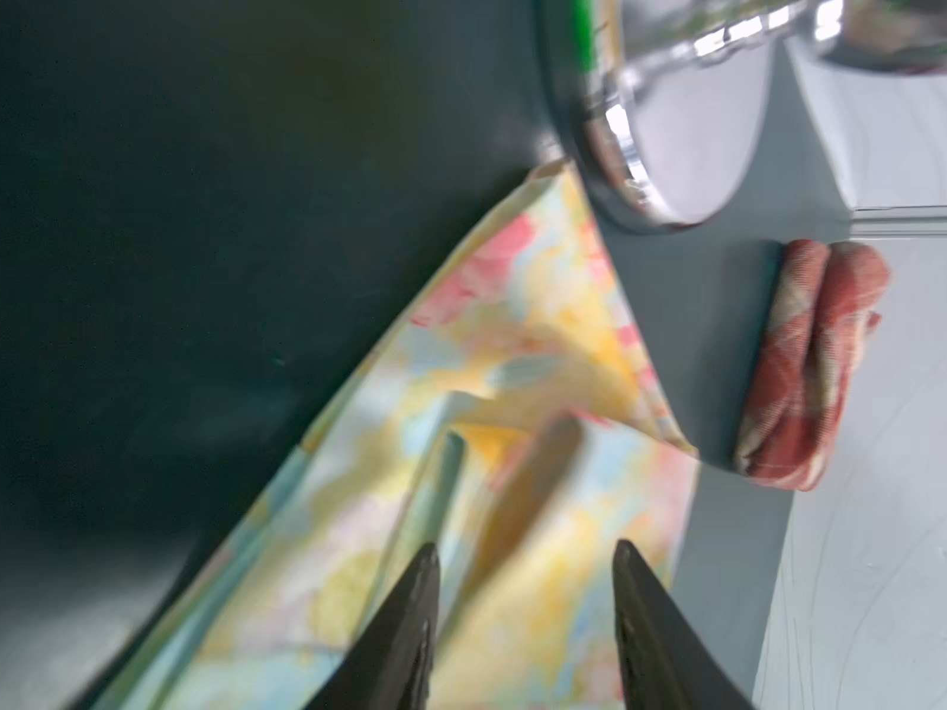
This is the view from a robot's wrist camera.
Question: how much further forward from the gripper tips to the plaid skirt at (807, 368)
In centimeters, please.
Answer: 21.3

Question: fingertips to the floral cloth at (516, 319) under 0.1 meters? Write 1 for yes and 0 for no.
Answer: 1

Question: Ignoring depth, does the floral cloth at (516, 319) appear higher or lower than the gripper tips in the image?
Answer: higher

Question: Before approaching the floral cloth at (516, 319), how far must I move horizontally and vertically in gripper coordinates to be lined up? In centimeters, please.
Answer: left 0.3, up 4.0

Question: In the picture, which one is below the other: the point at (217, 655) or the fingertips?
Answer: the point at (217, 655)

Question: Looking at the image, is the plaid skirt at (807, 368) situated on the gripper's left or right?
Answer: right

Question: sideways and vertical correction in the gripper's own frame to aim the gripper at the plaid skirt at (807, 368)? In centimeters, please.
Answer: right 22.4, down 7.1

